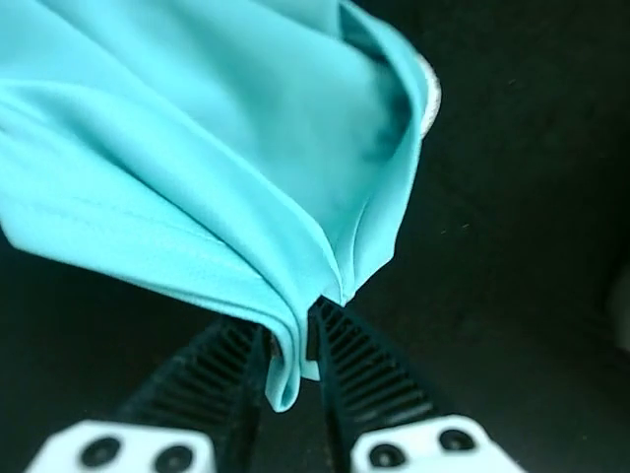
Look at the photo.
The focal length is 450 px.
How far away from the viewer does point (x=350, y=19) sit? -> 17.3 centimeters
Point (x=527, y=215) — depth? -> 20.8 centimeters
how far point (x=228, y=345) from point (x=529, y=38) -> 17.7 centimeters
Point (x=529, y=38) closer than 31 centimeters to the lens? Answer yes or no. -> yes
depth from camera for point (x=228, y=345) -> 10.5 centimeters
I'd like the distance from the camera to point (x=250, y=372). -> 9.9 centimeters
